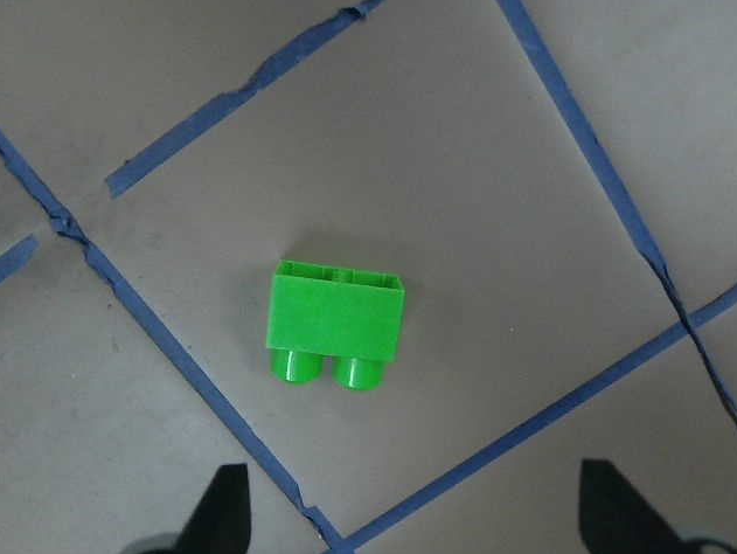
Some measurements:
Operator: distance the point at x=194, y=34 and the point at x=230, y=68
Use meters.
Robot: 0.022
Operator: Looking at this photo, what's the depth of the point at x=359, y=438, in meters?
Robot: 0.309
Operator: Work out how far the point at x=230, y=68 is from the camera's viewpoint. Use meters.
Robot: 0.259
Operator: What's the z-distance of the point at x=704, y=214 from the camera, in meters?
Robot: 0.291
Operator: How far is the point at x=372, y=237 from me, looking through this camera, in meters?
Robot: 0.282
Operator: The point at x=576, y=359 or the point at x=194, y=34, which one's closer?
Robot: point at x=194, y=34
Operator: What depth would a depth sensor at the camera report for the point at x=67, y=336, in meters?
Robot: 0.284
